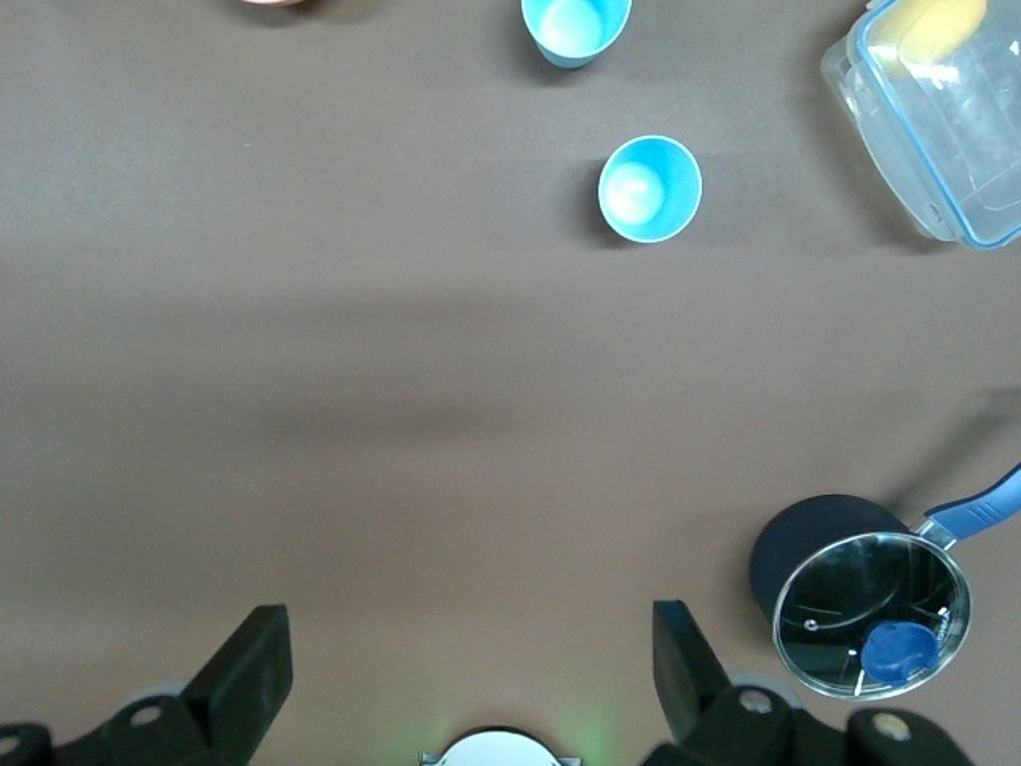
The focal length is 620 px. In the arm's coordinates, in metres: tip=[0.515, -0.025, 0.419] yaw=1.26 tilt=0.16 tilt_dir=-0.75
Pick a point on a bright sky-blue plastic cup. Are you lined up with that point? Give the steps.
Bright sky-blue plastic cup: pixel (650, 182)
Spot straight below the gripper: (527, 333)
Offset right in the image ≈ 0.106 m
Offset up in the image ≈ 0.132 m
Image right, in the arm's axes = (cos(yaw), sin(yaw)) = (cos(1.26), sin(1.26)) = (0.306, 0.952)
Image up, in the arm's axes = (-sin(yaw), cos(yaw)) = (-0.952, 0.306)
Move = offset right × image right + offset up × image up = 0.106 × (0.306, 0.952) + 0.132 × (-0.952, 0.306) = (-0.093, 0.141) m
Target = tip + move = (0.515, -0.025) + (-0.093, 0.141) = (0.422, 0.116) m
Distance to move = √((-0.093)² + 0.141²) = 0.169 m
Lined up (within 0.02 m)? 0.169 ≥ 0.02, so no
